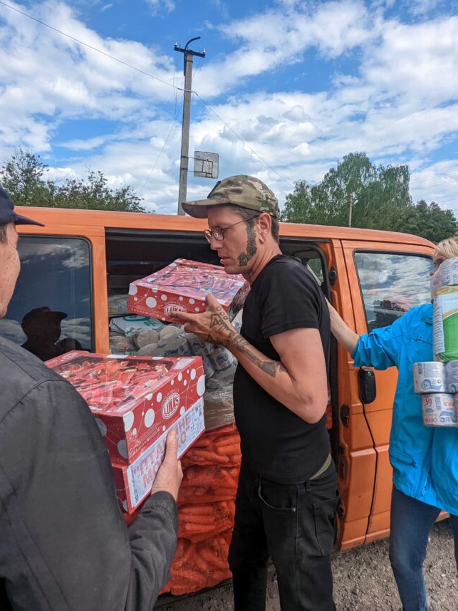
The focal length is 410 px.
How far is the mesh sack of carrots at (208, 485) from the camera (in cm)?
200.6
